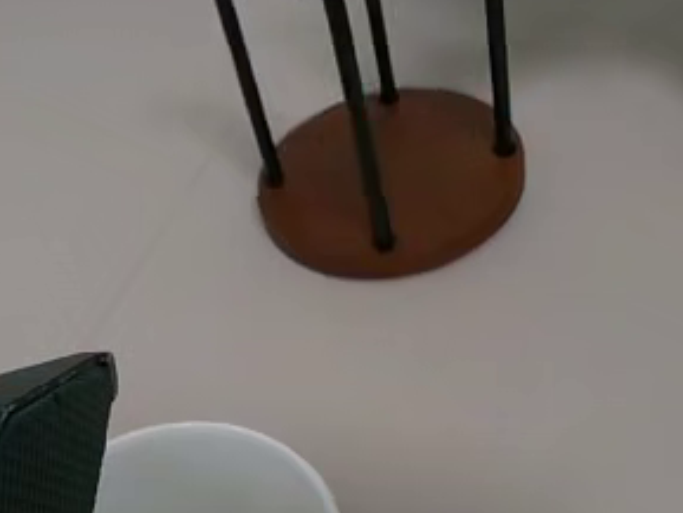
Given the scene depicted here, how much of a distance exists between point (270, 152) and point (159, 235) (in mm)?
55

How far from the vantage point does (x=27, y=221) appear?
39.1cm

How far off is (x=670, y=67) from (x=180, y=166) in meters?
0.21

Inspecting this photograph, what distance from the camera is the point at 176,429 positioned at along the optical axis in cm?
18.7

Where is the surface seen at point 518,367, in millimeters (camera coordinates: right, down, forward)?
(56, 36, 297)

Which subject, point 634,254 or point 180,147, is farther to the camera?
point 180,147

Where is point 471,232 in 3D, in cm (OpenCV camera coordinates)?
(4.6, -0.8, 33.3)

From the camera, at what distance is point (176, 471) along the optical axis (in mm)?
189

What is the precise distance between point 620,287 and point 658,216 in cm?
3.7

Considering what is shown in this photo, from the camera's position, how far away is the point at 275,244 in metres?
0.35

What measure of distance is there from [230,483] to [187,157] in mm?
234

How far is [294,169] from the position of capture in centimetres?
37.3

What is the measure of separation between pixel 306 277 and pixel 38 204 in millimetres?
133

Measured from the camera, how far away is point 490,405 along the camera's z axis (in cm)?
28.9

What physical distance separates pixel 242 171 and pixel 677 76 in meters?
0.18

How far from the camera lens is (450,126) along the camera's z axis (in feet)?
1.23

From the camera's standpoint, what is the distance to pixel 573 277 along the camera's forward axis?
32.0cm

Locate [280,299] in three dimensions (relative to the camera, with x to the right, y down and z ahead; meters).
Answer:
(-0.022, 0.016, 0.336)

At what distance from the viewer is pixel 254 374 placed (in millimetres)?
313
